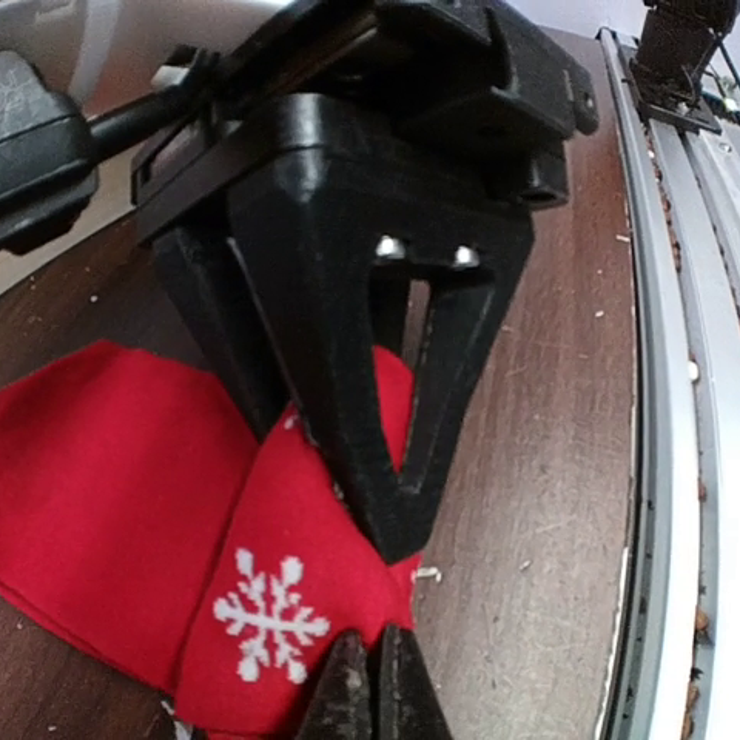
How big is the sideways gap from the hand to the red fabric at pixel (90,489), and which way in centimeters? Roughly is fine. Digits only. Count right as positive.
-8
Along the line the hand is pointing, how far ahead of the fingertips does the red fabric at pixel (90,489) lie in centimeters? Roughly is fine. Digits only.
4
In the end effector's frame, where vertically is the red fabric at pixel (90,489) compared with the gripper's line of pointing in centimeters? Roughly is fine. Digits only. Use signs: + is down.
-1
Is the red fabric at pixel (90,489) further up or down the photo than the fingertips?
up
